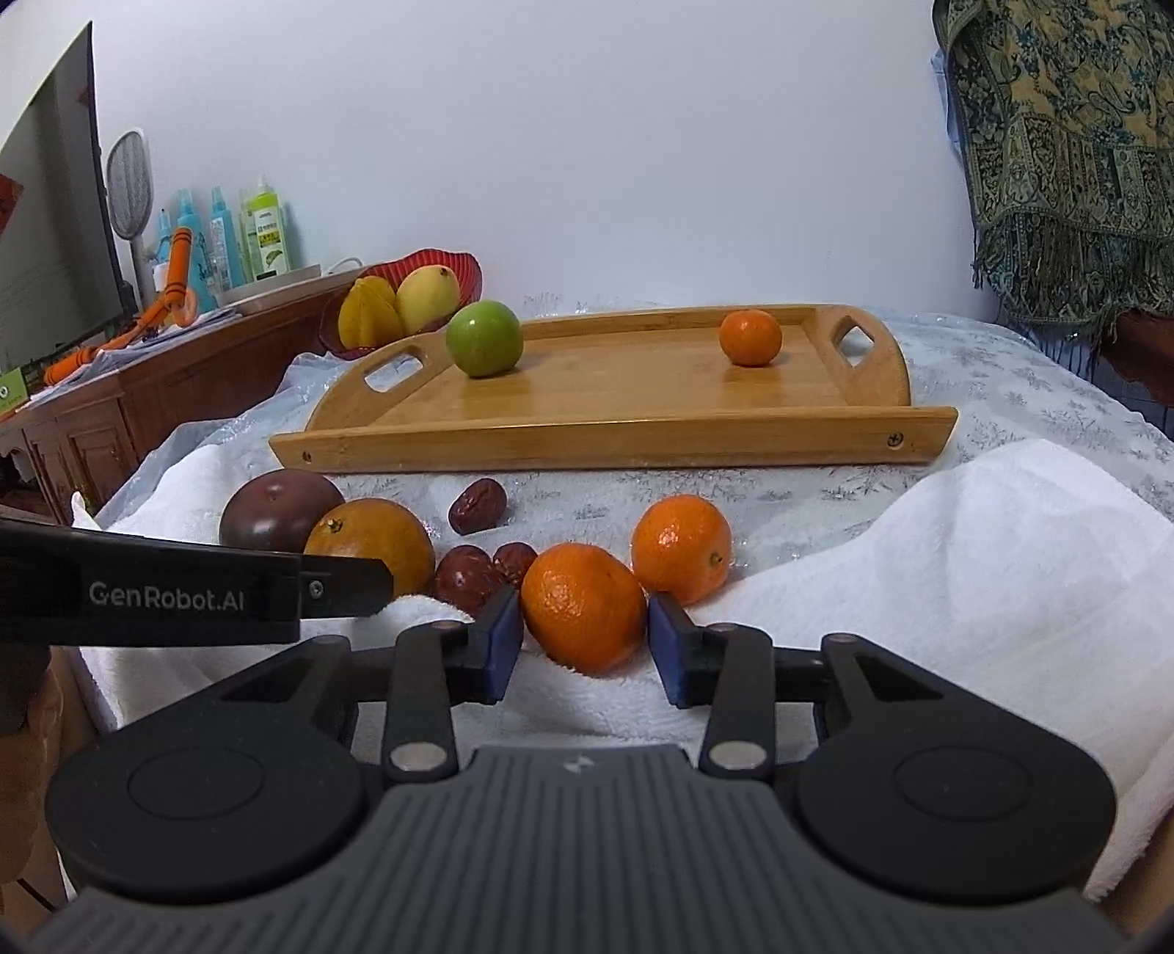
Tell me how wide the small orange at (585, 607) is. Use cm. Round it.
3 cm
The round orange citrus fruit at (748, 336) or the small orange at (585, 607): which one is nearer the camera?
The small orange
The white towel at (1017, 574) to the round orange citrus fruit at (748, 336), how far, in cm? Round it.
23 cm
